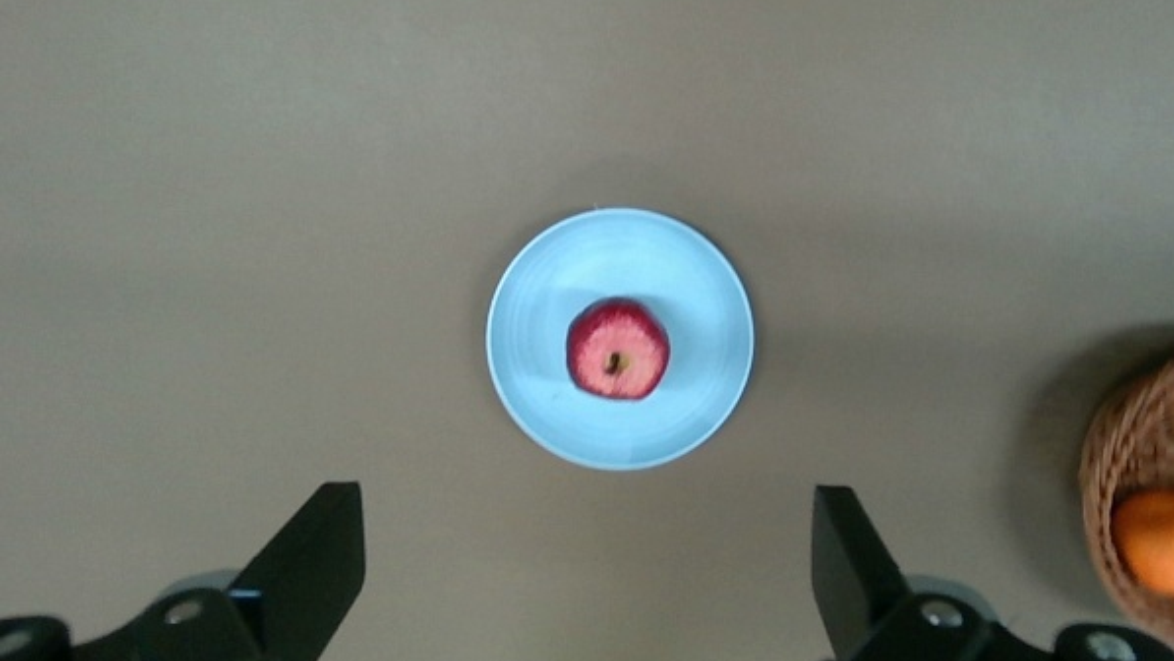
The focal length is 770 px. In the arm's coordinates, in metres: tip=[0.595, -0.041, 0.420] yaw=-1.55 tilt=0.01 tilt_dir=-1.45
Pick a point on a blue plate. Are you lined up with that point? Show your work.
Blue plate: at (610, 252)
Going straight down, the gripper lands at: (617, 276)
Error right in the picture ~ -0.006 m
Error up in the picture ~ 0.018 m
Picture right, in the arm's axes = (cos(yaw), sin(yaw)) = (cos(-1.55), sin(-1.55)) = (0.021, -1.000)
Picture up, in the arm's axes = (-sin(yaw), cos(yaw)) = (1.000, 0.021)
Move = error right * picture right + error up * picture up = -0.006 * (0.021, -1.000) + 0.018 * (1.000, 0.021) = (0.018, 0.006) m
New position = tip + move = (0.595, -0.041) + (0.018, 0.006) = (0.613, -0.035) m
Distance to move = sqrt(0.018**2 + 0.006**2) = 0.019 m
Lined up (within 0.02 m)? 0.019 < 0.02, so yes
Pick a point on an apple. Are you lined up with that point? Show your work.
Apple: at (618, 343)
Going straight down, the gripper lands at: (617, 276)
Error right in the picture ~ 0.001 m
Error up in the picture ~ -0.035 m
Picture right, in the arm's axes = (cos(yaw), sin(yaw)) = (cos(-1.55), sin(-1.55)) = (0.021, -1.000)
Picture up, in the arm's axes = (-sin(yaw), cos(yaw)) = (1.000, 0.021)
Move = error right * picture right + error up * picture up = 0.001 * (0.021, -1.000) + (-0.035) * (1.000, 0.021) = (-0.035, -0.002) m
New position = tip + move = (0.595, -0.041) + (-0.035, -0.002) = (0.560, -0.043) m
Distance to move = sqrt((-0.035)**2 + (-0.002)**2) = 0.035 m
Lined up (within 0.02 m)? 0.035 >= 0.02, so no
